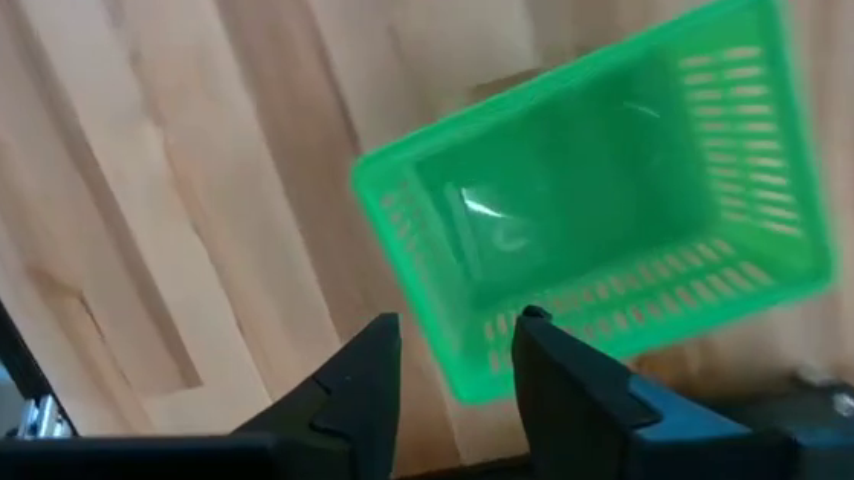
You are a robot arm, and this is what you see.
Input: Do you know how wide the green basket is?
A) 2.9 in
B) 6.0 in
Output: B) 6.0 in
